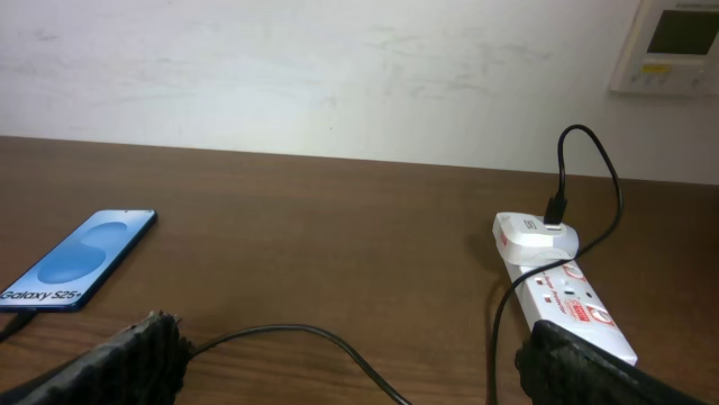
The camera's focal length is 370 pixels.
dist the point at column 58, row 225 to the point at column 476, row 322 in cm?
46.8 cm
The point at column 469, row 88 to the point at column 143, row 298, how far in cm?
50.5 cm
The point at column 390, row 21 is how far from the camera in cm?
52.2 cm
